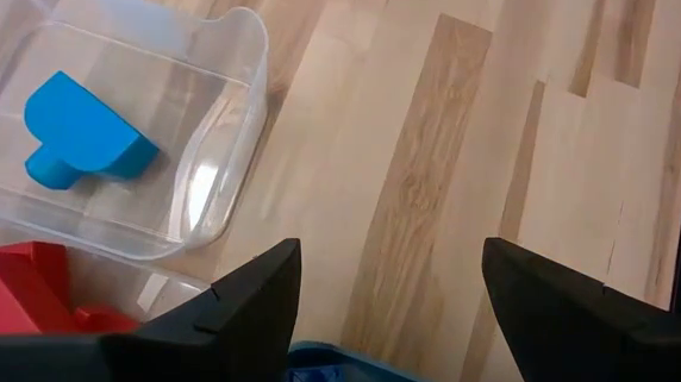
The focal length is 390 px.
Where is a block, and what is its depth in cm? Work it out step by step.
Position in the image: (92, 143)
Edges: (44, 186), (108, 107)
Size in pixels = sqrt((108 - 44)**2 + (186 - 107)**2) = 102 px
True size ~ 5.9 cm
Depth = focal length * true size / size in pixels = 390 * 5.9 / 102 = 22.6 cm
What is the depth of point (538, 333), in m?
0.080
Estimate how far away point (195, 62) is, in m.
0.275
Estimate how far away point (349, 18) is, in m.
0.296
